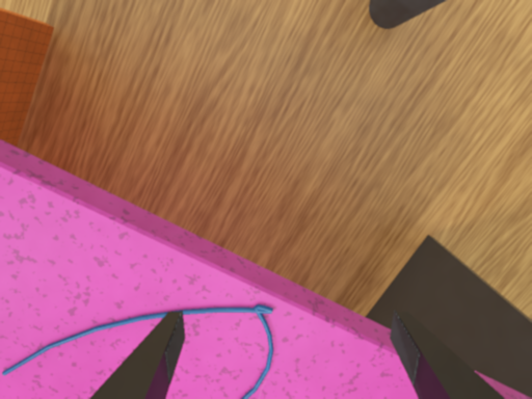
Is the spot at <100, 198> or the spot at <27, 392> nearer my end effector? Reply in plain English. The closer one is the spot at <100, 198>.
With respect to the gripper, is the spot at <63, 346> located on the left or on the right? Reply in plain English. Looks like left.
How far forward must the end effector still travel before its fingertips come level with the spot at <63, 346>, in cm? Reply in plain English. Approximately 6.0 cm.
